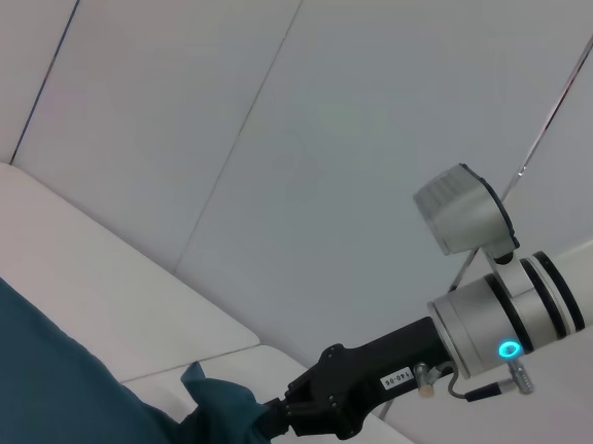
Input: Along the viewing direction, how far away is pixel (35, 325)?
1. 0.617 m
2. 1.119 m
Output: 1.
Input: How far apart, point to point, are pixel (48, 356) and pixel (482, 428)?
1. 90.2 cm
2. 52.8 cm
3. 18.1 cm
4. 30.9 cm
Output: 2.
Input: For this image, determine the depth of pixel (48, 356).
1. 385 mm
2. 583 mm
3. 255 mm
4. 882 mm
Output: 2.
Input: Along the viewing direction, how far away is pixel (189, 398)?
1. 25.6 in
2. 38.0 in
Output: 1.
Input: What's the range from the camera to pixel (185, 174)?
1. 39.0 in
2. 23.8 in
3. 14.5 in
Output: 1.
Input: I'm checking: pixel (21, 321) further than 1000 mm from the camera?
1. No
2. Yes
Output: 1.
